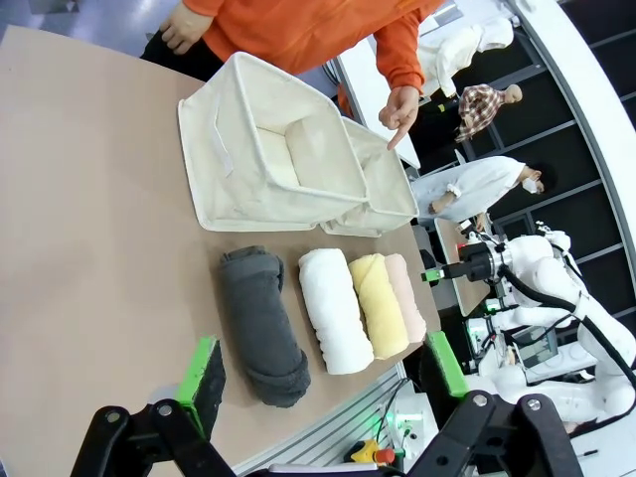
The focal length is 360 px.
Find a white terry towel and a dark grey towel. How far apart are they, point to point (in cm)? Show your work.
White terry towel: pixel (325, 277), depth ≈ 57.2 cm
Dark grey towel: pixel (274, 362), depth ≈ 41.7 cm
Offset in the image plane ≈ 11.0 cm
Depth offset = 57.2 - 41.7 = 15.5 cm
Straight-line distance = √(offset in the image plane² + depth offset²) = √(11.0² + 15.5²) = 19.0 cm
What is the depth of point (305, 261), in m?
0.587
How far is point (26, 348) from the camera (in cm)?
24.2
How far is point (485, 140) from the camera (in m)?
3.931
